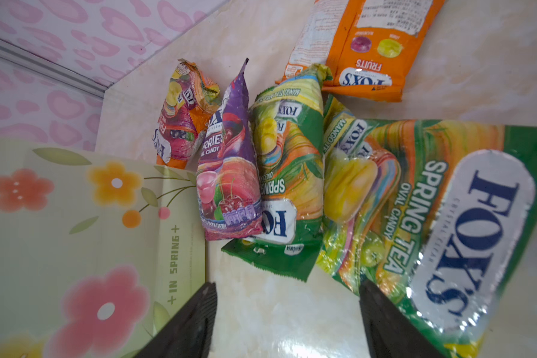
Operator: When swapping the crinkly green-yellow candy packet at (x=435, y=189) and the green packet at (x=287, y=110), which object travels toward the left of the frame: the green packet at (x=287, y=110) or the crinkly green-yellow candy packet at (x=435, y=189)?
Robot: the crinkly green-yellow candy packet
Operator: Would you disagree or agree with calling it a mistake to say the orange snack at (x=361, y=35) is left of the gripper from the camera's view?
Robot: agree
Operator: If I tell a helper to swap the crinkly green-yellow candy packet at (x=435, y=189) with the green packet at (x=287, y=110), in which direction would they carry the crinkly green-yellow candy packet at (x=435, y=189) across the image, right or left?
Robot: left
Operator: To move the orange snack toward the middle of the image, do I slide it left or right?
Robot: left
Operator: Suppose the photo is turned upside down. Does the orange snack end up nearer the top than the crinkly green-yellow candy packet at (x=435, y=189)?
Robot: no
